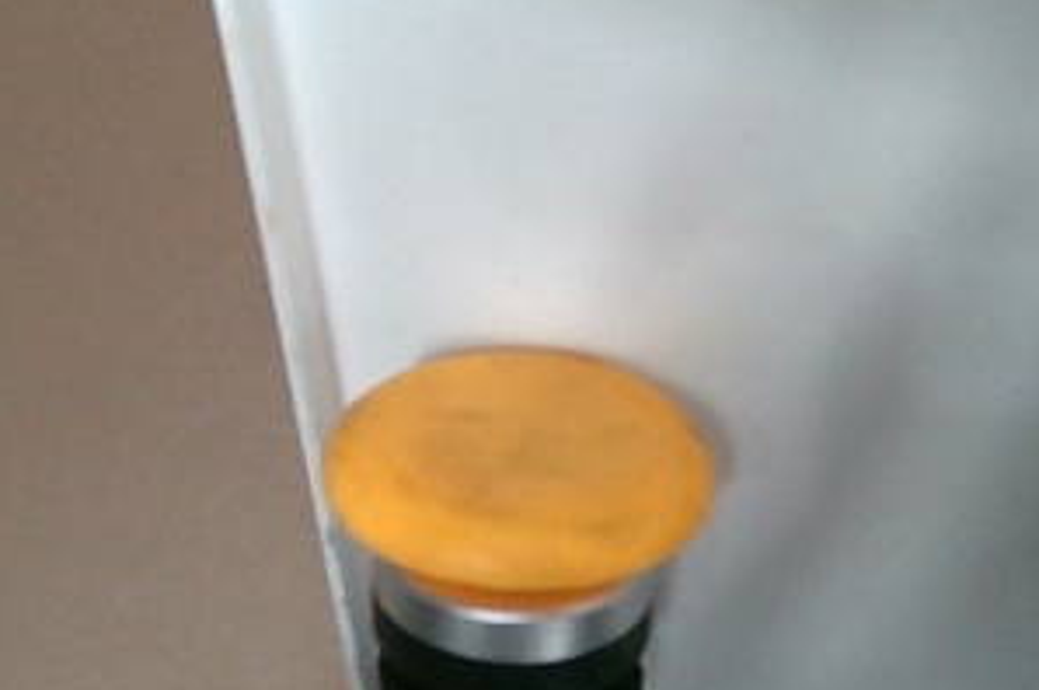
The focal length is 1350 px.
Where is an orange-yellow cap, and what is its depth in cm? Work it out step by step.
Location: (514, 475)
Edge pixels: (325, 477), (713, 477)
Apparent size = 713 - 325 = 388 px
Physical size ≈ 4.0 cm
Depth = focal length × physical size / apparent size = 1350 × 4.0 / 388 = 13.9 cm
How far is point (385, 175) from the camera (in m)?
0.141
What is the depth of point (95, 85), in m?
0.376
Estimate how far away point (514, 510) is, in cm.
13.4
